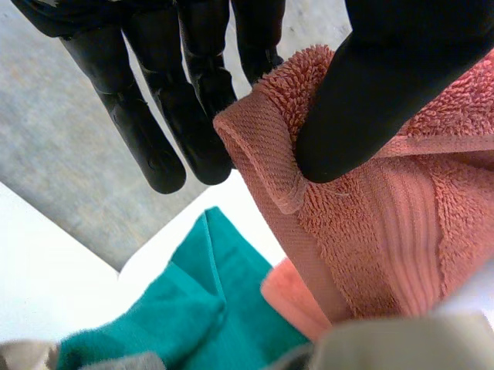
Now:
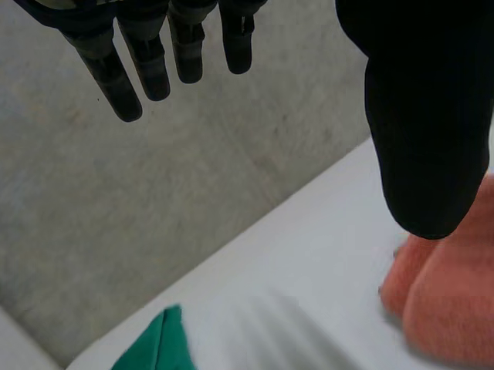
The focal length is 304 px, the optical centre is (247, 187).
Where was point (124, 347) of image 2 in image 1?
[172, 245]
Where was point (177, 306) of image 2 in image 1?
[215, 206]
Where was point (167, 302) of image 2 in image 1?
[203, 207]
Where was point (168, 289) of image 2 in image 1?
[200, 197]
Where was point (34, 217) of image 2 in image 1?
[65, 138]
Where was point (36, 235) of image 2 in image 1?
[71, 155]
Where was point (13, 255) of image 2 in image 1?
[54, 175]
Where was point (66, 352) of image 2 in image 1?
[118, 257]
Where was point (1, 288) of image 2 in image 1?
[50, 206]
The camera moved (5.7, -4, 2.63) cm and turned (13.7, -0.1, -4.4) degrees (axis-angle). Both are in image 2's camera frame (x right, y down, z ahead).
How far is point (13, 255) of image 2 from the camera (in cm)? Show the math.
In image 1: (54, 175)
Lens distortion: small
Without the rotation = (54, 175) rotated by (-13.7, 0.1, 4.4) degrees = (51, 233)
Disparity in x = 51 - 13 = 38 px
Pixels from centre = 51 - 247 = -196 px
Depth = (focal length * move right - pixels from centre * move ahead) / disparity = (304 * 5.7 - (-196) * 2.63) / 38 = (1732.8 - (-515.48)) / 38 = 2248.28 / 38 = 59.2 cm
